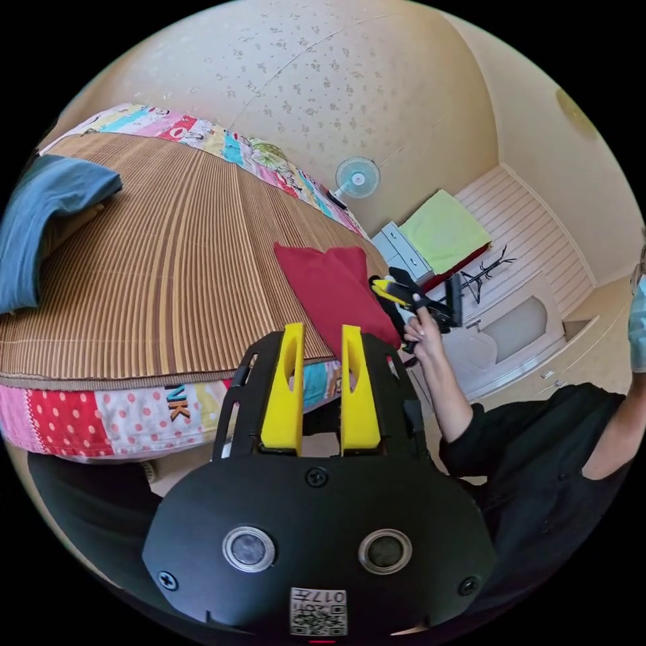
Q1. Find a striped brown mat and give the pixel.
A1. (x=168, y=268)

Q2. At which pixel can you see a fan, and how far away, in mm?
A2. (x=356, y=177), 1308 mm

